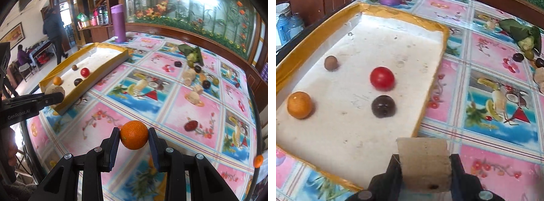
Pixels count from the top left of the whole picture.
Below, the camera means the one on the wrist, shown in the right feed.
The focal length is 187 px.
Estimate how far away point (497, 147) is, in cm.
22.0
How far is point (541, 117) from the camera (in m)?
0.27
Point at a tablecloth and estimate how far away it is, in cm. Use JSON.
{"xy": [503, 170], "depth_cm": 20.1}
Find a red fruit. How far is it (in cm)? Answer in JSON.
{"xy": [382, 78], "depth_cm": 22.5}
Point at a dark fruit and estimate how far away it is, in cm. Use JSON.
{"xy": [383, 105], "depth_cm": 20.2}
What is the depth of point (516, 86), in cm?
30.4
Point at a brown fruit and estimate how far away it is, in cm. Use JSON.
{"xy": [331, 62], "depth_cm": 23.3}
